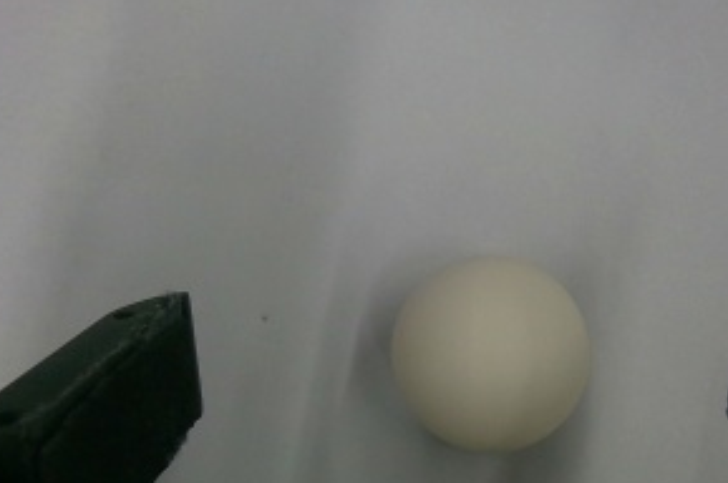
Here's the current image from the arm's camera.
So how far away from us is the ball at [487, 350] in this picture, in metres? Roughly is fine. ~0.10 metres.
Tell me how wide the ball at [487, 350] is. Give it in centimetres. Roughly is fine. ~4 centimetres.
